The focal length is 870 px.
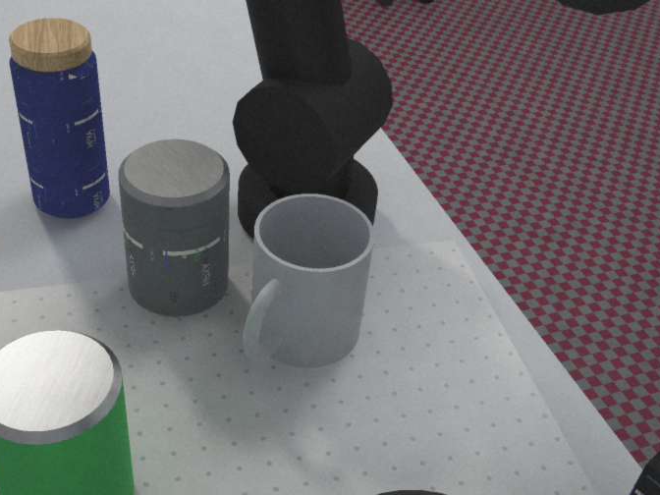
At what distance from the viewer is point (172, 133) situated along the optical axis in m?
0.81

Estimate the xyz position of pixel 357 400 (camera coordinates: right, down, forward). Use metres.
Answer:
(0.018, 0.103, 0.587)

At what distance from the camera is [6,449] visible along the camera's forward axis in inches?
16.62

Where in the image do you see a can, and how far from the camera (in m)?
(176, 226), 0.569 m

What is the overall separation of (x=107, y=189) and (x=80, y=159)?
5.2 centimetres

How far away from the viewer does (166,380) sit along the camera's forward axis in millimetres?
586

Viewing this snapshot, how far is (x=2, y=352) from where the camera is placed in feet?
1.48

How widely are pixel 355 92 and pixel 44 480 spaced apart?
344 millimetres

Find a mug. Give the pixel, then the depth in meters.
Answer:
(302,296), 0.560 meters

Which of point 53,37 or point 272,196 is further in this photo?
point 272,196

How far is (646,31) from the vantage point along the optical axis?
2489 mm

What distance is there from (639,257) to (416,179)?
42.83 inches

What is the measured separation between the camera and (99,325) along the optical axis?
0.62m

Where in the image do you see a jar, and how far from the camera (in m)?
[60,116], 0.632 m

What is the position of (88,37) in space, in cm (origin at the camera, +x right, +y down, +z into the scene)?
(-17.4, -15.1, 62.6)

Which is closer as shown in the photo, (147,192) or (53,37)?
(147,192)

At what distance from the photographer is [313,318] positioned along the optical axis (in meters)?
0.57

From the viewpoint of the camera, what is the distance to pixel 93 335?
2.002 ft

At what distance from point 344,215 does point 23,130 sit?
254 mm
